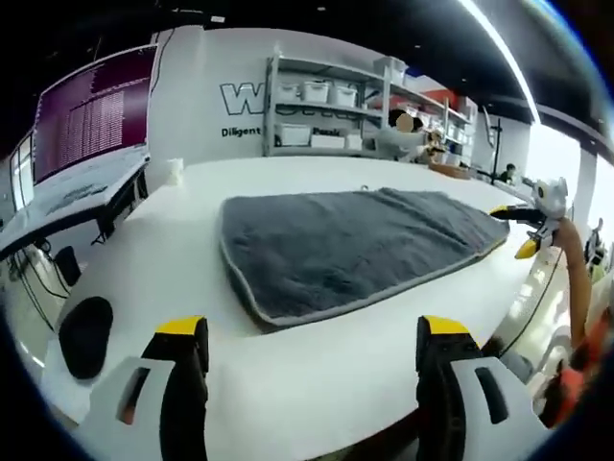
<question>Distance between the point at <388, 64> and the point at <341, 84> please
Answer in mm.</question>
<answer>approximately 816 mm</answer>
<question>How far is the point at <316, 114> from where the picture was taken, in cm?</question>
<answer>approximately 262.5 cm</answer>
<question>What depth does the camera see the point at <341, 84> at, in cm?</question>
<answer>approximately 250.5 cm</answer>
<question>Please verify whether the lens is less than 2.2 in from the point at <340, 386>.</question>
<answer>no</answer>
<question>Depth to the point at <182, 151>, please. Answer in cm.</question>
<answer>approximately 213.9 cm</answer>
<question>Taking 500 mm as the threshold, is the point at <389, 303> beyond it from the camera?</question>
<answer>no</answer>
